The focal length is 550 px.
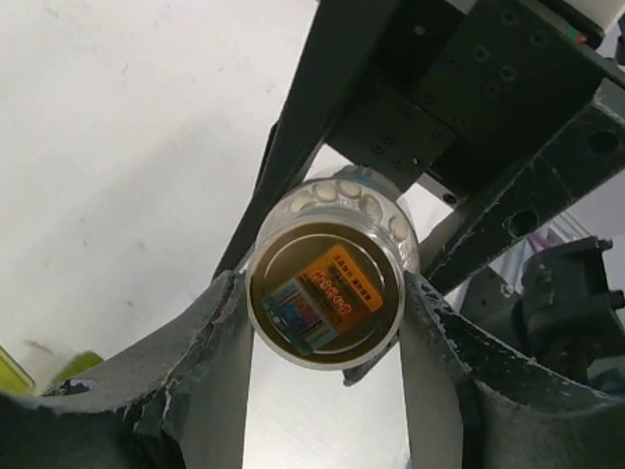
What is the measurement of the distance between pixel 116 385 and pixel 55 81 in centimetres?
38.1

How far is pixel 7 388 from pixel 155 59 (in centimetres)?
46.2

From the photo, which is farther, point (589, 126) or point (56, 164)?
point (56, 164)

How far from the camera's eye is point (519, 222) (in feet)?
0.543

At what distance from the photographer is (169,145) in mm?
420

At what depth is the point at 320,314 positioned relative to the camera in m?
0.134

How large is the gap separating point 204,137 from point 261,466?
15.21 inches

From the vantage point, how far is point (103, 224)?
14.30 inches

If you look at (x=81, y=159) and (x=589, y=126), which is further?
(x=81, y=159)

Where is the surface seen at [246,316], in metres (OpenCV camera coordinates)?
(-0.015, 0.019, 0.129)

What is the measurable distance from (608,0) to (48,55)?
1.256 feet

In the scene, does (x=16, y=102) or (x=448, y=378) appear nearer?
(x=448, y=378)

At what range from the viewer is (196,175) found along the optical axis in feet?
1.379

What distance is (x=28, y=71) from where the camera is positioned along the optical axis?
1.267 ft

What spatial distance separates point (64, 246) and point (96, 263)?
22 mm

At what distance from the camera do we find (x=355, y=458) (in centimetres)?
37.8

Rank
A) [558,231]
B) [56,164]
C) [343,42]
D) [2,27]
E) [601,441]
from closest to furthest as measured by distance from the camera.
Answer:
[601,441]
[343,42]
[56,164]
[2,27]
[558,231]

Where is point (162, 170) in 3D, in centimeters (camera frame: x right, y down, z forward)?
(-11.1, -4.7, 40.6)

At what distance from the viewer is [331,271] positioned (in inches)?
5.19

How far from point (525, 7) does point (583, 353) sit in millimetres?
312

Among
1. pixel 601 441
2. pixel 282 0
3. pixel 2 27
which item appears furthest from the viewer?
pixel 282 0

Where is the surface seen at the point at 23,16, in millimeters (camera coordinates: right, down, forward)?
(-216, -163, 405)

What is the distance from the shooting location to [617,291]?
1.190ft
